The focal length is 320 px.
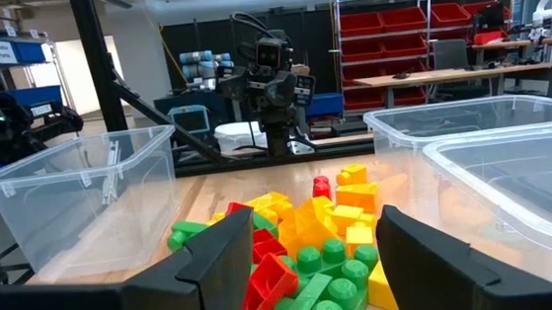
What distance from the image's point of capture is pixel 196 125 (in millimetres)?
2811

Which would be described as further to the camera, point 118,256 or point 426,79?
point 426,79

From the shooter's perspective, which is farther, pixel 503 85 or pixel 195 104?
pixel 503 85

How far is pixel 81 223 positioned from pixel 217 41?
184.54 inches

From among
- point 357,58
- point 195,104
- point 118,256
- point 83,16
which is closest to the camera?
point 118,256

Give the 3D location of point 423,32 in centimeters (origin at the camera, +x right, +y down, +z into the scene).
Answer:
(201.4, -167.8, 433.8)

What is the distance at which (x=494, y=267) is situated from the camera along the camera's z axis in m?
0.06

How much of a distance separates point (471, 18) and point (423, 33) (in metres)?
0.61

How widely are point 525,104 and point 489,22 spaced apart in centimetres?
462.0

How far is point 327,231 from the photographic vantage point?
382 millimetres

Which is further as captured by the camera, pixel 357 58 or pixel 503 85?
pixel 357 58

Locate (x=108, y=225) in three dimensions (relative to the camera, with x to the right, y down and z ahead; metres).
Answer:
(-0.205, 0.087, 0.395)

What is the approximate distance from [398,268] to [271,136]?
678 millimetres

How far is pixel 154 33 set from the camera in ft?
15.62

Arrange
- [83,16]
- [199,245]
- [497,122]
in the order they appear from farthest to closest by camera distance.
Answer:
1. [83,16]
2. [497,122]
3. [199,245]

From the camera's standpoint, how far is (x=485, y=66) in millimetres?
3445

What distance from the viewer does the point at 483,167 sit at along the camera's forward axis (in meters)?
0.31

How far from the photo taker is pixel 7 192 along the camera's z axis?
1.193ft

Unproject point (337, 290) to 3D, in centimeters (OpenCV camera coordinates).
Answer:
(5.6, 12.4, 28.6)

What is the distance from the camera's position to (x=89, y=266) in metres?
0.41

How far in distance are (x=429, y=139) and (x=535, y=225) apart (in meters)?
0.15

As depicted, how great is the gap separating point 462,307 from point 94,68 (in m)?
0.79

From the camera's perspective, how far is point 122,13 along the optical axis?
185.79 inches
